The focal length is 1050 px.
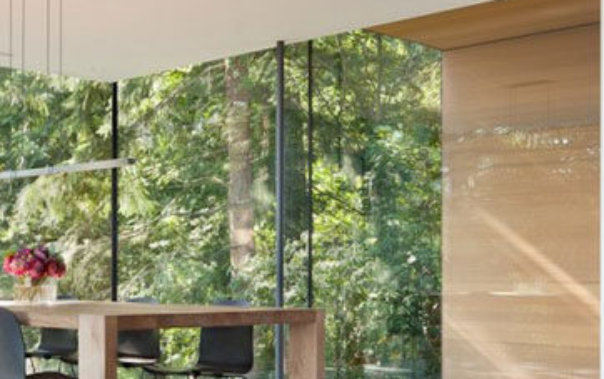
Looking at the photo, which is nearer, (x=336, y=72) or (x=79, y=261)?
(x=336, y=72)

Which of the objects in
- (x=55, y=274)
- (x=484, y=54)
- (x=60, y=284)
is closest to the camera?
(x=55, y=274)

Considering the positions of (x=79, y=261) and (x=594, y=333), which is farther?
(x=79, y=261)

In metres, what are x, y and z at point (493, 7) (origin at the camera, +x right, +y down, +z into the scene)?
(1.15, -1.09, 6.32)

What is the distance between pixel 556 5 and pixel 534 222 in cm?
141

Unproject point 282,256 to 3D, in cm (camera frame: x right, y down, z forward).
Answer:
(-13, 47, 742)

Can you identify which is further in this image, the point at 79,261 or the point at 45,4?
the point at 79,261

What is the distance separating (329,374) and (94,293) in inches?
99.0

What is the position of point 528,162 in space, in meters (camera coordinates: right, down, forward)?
(1.50, -0.18, 6.89)

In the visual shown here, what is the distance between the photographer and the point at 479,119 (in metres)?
7.15

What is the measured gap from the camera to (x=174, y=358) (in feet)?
29.1

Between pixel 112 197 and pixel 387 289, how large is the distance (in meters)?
2.69

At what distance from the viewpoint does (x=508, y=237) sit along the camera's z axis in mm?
6936

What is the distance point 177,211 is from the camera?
27.8ft

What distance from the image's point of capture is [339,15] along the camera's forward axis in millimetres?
6562

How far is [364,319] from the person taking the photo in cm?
720

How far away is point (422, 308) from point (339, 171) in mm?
1128

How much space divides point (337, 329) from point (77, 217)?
2.83 meters

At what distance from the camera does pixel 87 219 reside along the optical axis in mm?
8927

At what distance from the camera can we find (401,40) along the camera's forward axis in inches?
293

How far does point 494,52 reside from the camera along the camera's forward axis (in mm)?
7123

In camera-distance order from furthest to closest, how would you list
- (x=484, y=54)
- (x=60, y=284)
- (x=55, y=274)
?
(x=60, y=284)
(x=484, y=54)
(x=55, y=274)

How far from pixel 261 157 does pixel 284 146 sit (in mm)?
297
